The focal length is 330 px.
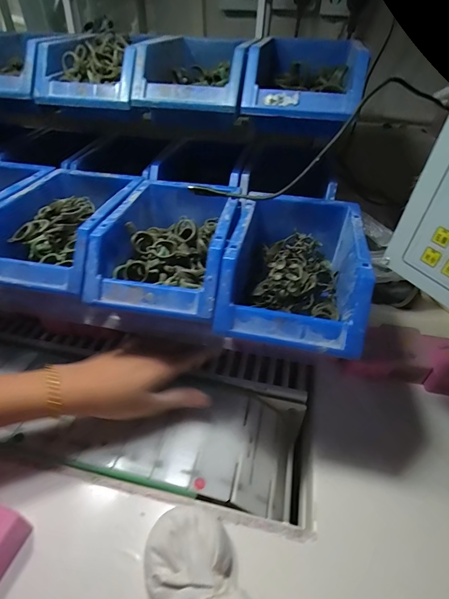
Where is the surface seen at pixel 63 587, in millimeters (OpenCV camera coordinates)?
(-124, 223, 254)

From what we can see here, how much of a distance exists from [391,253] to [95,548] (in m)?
0.351

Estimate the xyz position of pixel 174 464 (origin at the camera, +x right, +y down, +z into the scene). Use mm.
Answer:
(-48, 159, 317)

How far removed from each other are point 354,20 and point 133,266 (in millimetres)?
601

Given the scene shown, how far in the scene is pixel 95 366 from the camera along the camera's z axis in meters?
0.319

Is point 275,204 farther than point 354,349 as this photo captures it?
Yes

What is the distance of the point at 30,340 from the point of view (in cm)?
44.0

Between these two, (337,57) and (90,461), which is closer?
(90,461)

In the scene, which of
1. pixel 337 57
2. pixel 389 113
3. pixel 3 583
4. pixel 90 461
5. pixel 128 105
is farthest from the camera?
pixel 389 113

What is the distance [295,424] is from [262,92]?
14.47 inches

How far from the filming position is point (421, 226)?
0.830 feet

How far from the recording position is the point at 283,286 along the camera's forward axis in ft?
0.973

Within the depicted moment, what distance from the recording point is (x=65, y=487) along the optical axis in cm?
30.8

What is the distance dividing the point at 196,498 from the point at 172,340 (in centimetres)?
14.6

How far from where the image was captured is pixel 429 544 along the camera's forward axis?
0.292m

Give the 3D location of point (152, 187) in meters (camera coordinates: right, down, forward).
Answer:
(-0.085, -0.132, 0.386)

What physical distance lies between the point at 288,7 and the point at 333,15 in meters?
0.083

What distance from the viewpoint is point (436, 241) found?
0.246 m

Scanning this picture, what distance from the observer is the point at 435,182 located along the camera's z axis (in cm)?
23.8

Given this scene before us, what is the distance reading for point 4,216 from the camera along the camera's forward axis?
1.148ft

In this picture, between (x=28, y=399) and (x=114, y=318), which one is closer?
(x=28, y=399)

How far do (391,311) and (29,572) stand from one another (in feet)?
1.738

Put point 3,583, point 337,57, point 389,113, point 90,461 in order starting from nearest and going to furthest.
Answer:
point 3,583 → point 90,461 → point 337,57 → point 389,113
